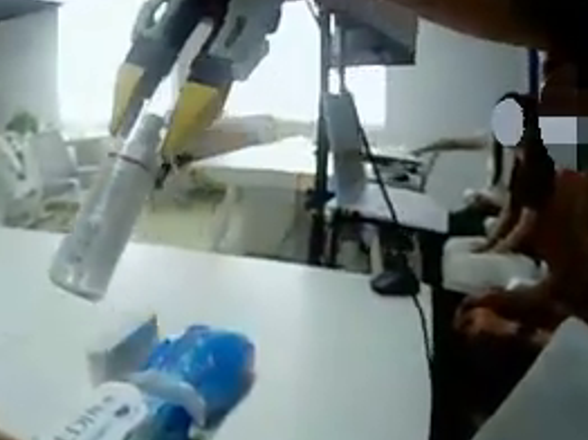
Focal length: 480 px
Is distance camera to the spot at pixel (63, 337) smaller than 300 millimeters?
No.

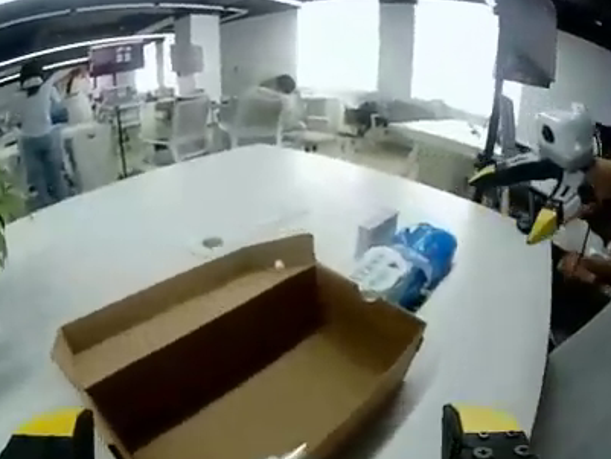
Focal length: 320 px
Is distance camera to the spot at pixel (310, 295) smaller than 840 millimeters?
Yes.

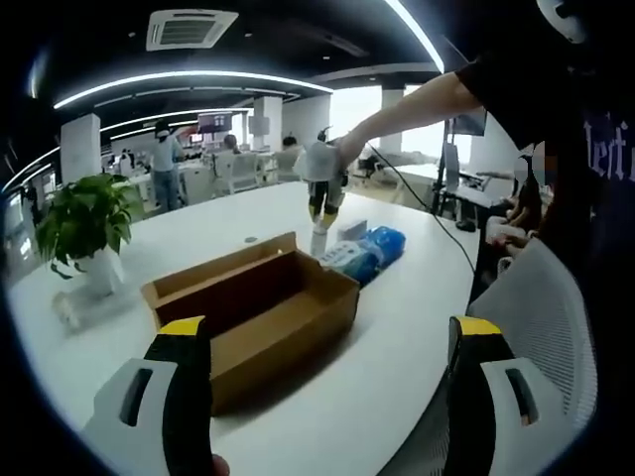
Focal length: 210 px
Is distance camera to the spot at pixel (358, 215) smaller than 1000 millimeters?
Yes.

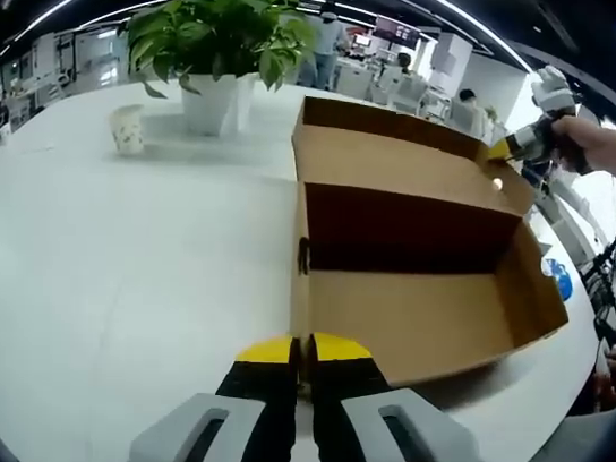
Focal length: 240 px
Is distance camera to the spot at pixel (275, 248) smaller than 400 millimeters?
Yes.

